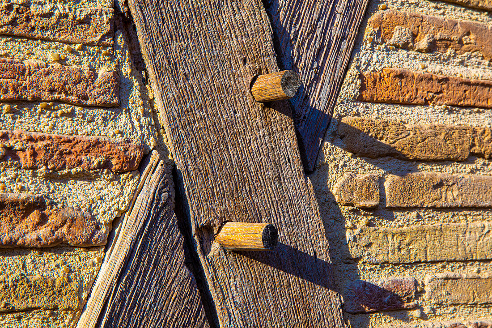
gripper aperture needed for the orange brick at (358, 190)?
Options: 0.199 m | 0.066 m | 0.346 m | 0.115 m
0.066 m
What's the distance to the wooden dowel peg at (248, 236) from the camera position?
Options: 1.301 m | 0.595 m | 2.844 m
0.595 m
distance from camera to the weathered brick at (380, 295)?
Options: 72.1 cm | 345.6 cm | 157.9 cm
72.1 cm
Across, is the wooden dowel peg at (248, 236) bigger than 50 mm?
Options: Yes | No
No
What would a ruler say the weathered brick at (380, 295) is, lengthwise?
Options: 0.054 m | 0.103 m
0.103 m
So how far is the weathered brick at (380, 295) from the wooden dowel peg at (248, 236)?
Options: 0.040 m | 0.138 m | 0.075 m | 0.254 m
0.254 m
